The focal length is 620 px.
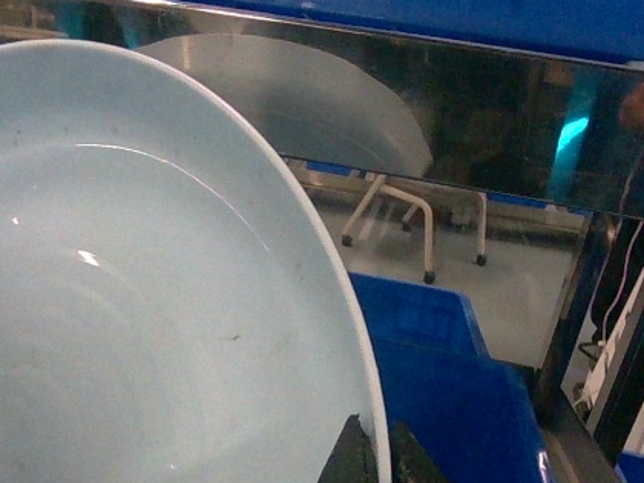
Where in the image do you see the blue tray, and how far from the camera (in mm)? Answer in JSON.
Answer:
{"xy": [468, 431], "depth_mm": 596}

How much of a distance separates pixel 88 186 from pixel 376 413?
8.6 cm

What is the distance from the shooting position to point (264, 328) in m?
0.12

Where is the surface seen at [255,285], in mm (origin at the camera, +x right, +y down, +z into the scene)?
(-13, 9, 118)

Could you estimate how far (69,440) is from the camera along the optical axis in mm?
126

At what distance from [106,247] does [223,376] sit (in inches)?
1.62

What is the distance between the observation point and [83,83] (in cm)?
13.1

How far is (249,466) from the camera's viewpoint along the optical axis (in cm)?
11.0

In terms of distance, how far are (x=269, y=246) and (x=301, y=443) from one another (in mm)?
37

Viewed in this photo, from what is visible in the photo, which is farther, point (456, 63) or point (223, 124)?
point (456, 63)

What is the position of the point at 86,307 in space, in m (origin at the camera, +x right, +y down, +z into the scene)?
(-0.051, 0.015, 0.133)

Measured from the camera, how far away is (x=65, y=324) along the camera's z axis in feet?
0.44

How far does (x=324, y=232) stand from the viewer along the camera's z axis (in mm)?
95

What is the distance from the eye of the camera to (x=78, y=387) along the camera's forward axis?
0.421ft

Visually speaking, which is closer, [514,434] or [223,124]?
[223,124]

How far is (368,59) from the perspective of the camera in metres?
0.20

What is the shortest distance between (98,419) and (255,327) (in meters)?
0.04

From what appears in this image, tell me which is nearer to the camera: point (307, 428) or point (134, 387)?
point (307, 428)
